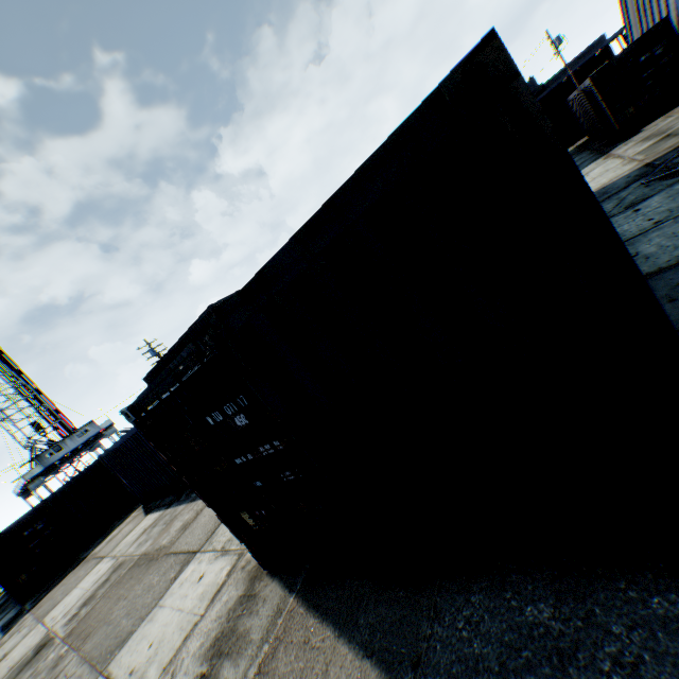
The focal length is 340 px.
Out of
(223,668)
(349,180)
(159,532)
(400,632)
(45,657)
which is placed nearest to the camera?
(349,180)

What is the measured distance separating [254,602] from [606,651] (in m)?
4.00

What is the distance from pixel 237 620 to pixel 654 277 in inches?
286

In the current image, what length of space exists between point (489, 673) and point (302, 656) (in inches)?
74.9

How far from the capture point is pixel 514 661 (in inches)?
86.7

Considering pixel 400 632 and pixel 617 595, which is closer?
pixel 617 595

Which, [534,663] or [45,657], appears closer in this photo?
[534,663]

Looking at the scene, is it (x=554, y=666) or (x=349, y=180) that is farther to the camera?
(x=554, y=666)

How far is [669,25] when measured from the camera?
12.6m

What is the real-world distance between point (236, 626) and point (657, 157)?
1419 cm

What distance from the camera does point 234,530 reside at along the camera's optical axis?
4801 mm

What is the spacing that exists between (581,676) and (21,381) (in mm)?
61015

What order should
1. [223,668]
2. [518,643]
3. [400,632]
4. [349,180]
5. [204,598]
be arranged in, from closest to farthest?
[349,180] → [518,643] → [400,632] → [223,668] → [204,598]

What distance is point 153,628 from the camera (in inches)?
220

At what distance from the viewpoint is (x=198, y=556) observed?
682 cm

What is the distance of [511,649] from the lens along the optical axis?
2.26m

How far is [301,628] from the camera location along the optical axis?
3.57 metres

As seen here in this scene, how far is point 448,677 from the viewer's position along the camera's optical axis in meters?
2.36

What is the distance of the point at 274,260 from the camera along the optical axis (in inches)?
88.0

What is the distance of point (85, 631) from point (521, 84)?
1137 centimetres

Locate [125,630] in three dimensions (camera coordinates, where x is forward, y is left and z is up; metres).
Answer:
(6.17, 3.88, -5.29)

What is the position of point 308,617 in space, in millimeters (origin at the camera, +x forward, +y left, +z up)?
(3631, 335, -2978)

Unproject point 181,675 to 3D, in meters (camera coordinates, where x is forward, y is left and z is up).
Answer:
(4.17, 1.93, -4.12)
